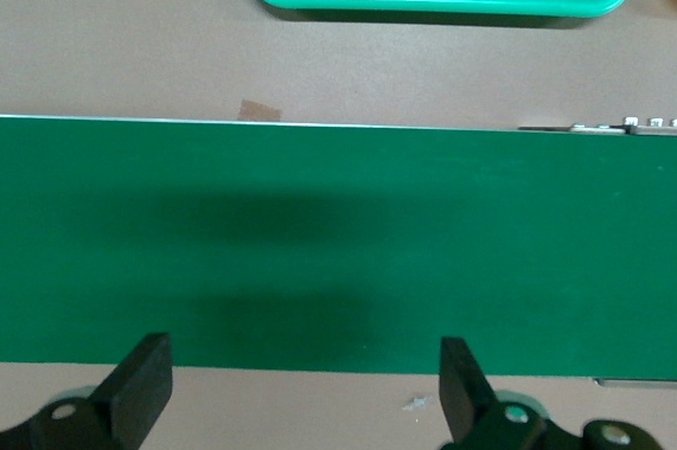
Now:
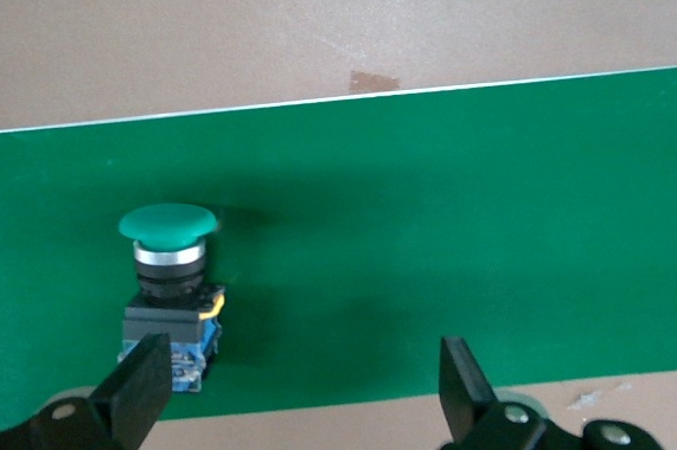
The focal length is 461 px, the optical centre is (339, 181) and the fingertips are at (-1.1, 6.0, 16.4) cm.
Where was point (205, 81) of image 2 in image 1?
[124, 93]
